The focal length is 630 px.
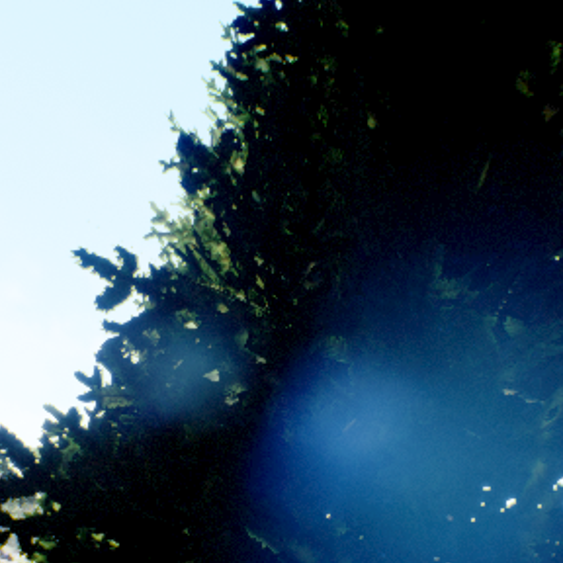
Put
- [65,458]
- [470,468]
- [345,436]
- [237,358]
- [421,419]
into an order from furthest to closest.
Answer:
[237,358], [65,458], [345,436], [421,419], [470,468]

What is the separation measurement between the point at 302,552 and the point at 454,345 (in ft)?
5.16

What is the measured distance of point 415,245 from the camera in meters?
4.83

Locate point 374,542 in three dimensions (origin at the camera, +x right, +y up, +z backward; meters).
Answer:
(0.47, -1.30, -2.94)

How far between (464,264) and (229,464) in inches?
102

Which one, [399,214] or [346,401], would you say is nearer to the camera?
[346,401]

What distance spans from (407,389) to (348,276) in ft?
3.40

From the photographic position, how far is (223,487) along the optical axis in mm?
3073

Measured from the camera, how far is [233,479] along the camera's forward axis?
276 cm

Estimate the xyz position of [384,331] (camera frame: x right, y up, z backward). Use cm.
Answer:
(42, -22, -256)

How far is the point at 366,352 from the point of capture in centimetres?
250

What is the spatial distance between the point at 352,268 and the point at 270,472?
1.11 meters

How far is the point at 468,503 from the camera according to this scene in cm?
301

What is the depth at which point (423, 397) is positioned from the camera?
3.83 m

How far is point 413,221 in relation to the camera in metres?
4.93

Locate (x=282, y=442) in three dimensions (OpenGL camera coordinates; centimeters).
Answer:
(1, -96, -355)

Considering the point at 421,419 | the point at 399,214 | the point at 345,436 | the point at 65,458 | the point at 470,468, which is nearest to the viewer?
the point at 470,468

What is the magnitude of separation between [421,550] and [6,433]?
2.29 metres

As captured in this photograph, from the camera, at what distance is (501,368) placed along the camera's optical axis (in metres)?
3.45

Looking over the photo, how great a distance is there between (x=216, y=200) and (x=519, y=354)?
69.3 inches

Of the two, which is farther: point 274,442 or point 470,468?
point 274,442

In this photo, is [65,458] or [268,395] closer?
[65,458]

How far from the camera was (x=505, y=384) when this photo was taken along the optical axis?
3381mm
